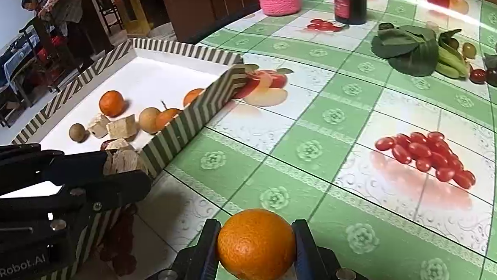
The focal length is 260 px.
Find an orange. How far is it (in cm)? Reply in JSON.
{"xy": [255, 241], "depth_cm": 9.8}
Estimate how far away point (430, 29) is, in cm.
29.6
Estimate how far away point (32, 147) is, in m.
0.128
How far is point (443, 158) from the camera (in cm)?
17.8
